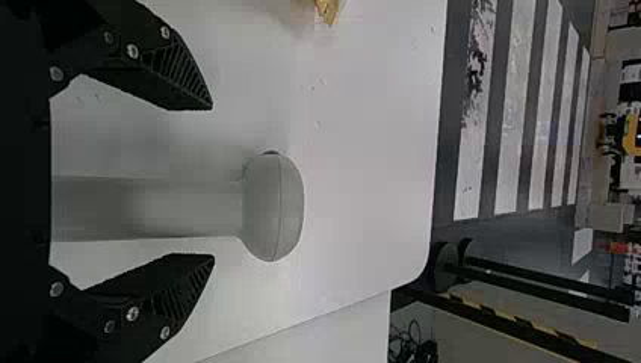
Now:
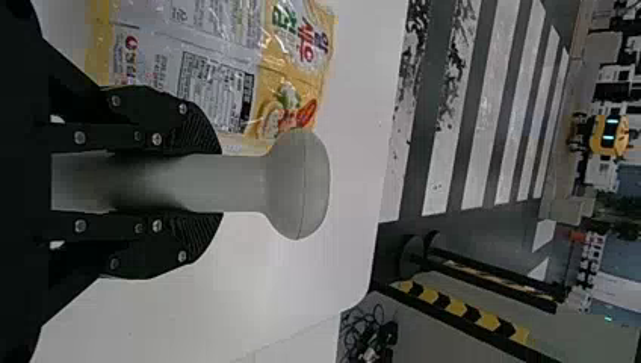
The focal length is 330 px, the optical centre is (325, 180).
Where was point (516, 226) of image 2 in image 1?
[552, 235]
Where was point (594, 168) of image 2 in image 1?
[629, 172]
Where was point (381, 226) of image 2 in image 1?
hidden
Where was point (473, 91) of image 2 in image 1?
[497, 87]
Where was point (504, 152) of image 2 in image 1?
[533, 153]
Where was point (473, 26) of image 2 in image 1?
[492, 19]
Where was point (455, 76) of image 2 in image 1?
[478, 70]
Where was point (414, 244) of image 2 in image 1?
[448, 252]
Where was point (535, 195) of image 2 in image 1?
[570, 201]
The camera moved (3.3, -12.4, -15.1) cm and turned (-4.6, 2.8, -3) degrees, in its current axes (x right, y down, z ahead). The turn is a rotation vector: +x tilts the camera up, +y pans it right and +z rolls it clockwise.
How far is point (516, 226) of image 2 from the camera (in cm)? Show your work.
Match in image 1: (552, 235)
Lens distortion: small
Without the rotation = (552, 235) rotated by (4.6, -2.8, 3) degrees = (524, 218)
Disparity in x = 524 - 516 = 8 px, too small to triangulate
Depth by eye ≈ 446.0 cm
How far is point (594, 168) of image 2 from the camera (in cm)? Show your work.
Match in image 1: (629, 172)
Lens distortion: small
Without the rotation = (629, 172) rotated by (4.6, -2.8, 3) degrees = (602, 161)
Disparity in x = 602 - 594 = 8 px, too small to triangulate
Depth by eye ≈ 692.9 cm
